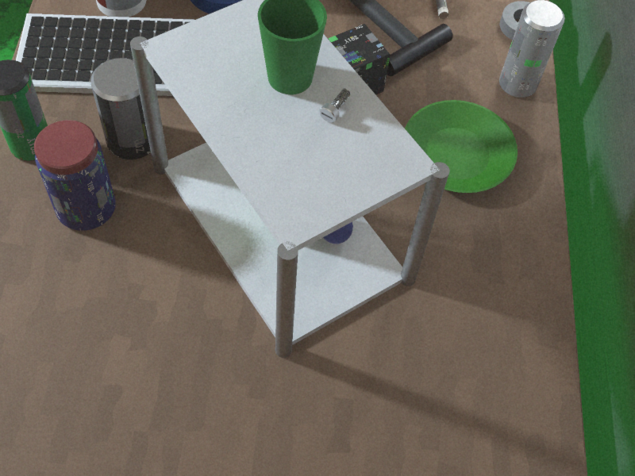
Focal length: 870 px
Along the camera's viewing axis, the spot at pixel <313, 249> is 103.2cm out.
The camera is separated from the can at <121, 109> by 100.6cm.
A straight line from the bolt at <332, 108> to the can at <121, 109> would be 29.2cm long.
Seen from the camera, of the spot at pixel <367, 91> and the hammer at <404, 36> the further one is the hammer at <404, 36>.
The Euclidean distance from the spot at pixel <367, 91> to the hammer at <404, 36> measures 34.7cm.
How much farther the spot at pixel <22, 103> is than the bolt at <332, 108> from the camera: 15.2cm.
